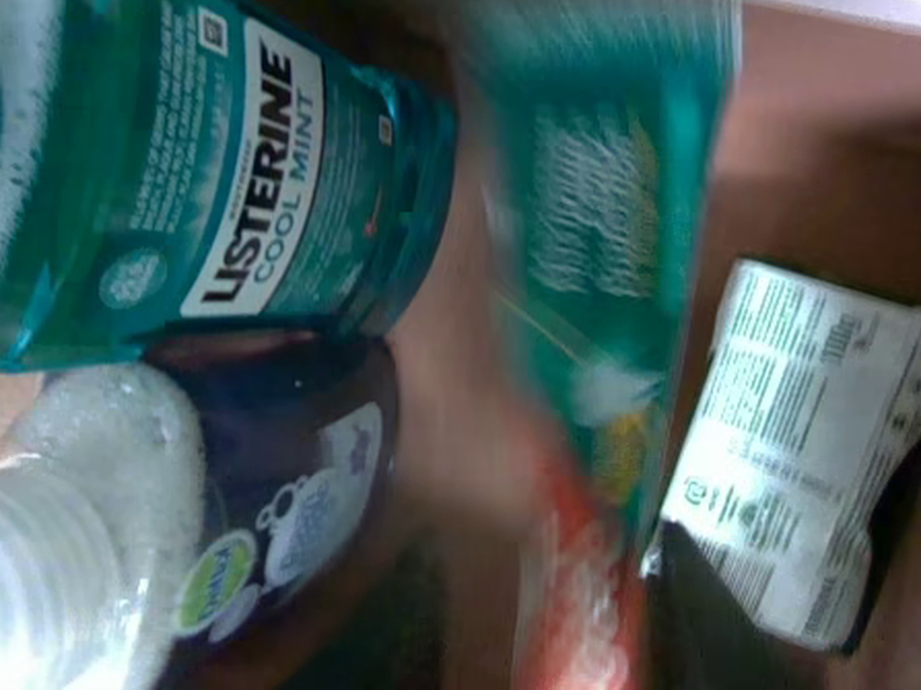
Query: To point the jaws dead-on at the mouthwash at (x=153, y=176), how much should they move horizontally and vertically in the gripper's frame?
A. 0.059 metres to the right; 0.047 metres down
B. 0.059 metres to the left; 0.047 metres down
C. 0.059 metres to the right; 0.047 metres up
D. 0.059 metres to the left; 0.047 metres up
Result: D.
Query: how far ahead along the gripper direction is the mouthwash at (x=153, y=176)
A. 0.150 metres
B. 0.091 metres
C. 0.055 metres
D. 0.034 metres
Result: D.
